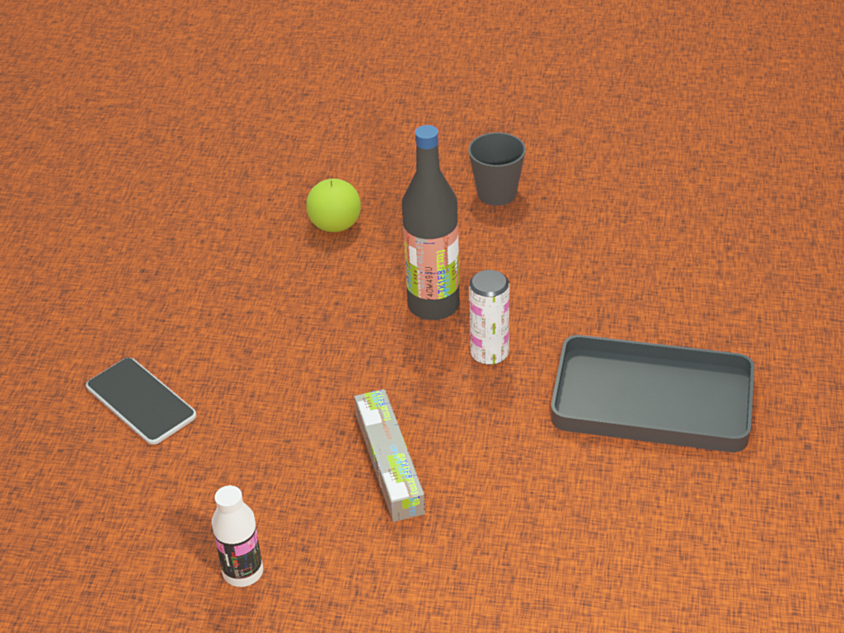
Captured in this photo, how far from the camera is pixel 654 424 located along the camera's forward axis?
187.8 centimetres

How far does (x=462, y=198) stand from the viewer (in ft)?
7.382

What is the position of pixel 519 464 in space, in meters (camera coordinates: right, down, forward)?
(0.126, 0.190, 1.839)

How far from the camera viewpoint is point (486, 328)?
1923 mm

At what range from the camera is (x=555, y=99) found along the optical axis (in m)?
2.442

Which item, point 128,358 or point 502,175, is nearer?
point 128,358

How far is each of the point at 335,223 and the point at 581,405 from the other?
0.499m

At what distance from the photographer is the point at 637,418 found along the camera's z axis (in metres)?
1.886

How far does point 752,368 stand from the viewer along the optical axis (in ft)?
6.278

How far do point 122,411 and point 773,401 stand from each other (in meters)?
0.872

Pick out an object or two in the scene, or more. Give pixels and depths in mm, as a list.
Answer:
- bottle [236, 538]: 1652 mm
- box [389, 456]: 1805 mm

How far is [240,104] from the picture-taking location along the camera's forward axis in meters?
2.465

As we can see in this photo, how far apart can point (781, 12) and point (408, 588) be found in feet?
4.730

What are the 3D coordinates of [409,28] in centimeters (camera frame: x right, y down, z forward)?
(-2.3, -53.0, 262.7)

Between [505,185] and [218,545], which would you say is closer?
[218,545]

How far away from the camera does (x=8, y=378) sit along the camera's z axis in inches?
78.28

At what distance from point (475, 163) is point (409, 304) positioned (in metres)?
0.271
